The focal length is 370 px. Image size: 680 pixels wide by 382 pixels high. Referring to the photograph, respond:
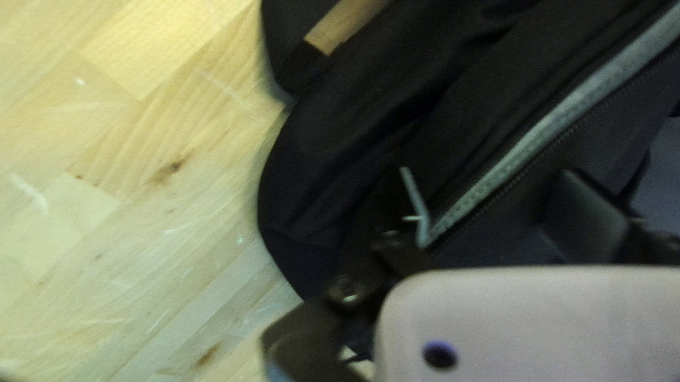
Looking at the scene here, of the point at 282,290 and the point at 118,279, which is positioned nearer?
the point at 118,279

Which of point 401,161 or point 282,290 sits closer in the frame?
point 401,161

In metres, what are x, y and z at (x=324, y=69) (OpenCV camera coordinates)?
(-0.005, -0.055, 0.178)

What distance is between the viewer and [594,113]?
13.0 cm

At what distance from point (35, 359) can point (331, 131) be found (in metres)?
0.188

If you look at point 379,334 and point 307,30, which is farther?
point 307,30

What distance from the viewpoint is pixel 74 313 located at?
7.32 inches

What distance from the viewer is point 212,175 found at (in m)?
0.190

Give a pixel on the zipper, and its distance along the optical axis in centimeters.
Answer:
(552, 131), 12.9 centimeters

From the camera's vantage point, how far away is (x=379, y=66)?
0.172 meters

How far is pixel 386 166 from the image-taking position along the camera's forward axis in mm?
177

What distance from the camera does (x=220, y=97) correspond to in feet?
0.554

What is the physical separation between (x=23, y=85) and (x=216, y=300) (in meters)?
0.167

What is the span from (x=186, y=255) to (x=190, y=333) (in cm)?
7.4

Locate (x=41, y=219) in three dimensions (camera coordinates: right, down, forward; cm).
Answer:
(-12.0, 1.4, 15.2)

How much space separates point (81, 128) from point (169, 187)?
46 mm

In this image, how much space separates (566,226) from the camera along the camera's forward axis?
13.9 cm

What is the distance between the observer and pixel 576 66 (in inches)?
4.90
